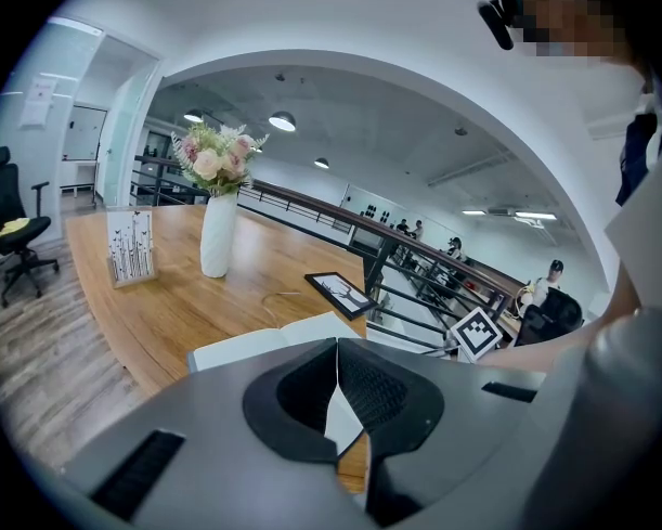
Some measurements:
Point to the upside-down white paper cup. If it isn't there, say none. none
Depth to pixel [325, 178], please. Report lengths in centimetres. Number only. 515.3
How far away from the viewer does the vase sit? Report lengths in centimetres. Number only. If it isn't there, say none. 30.2
